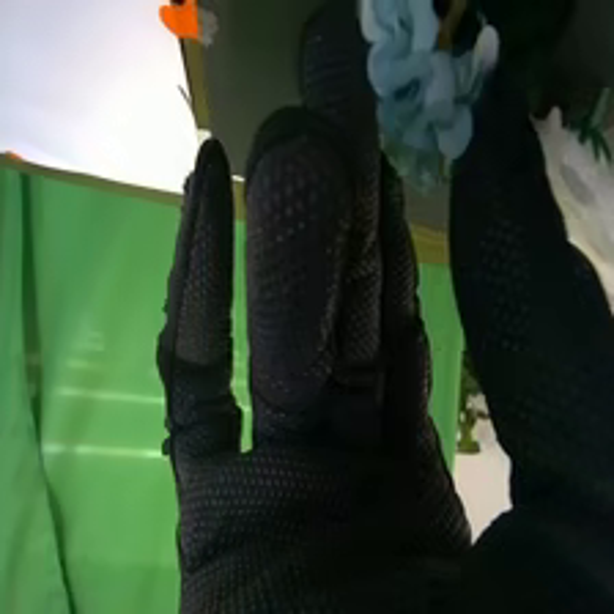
Operator: Say whether the spot at (434,360) sits closer to the lens than the spot at (154,393) does.
Robot: No
Operator: What is the distance between the spot at (31,250) and the spot at (434,360), measured point to point? Roughly is fine.
Robot: 1500 millimetres
Operator: What's the depth of the spot at (154,280) in this frame? Roughly is fine.
Robot: 1118 millimetres
Operator: i need the depth for the spot at (31,250)
Roughly is fine.
Robot: 1015 millimetres
Operator: the depth at the spot at (163,119)? Roughly is fine.
Robot: 173 millimetres
Operator: The spot at (83,349) and the spot at (163,119): distance? Roughly is fine.
Robot: 1138 millimetres
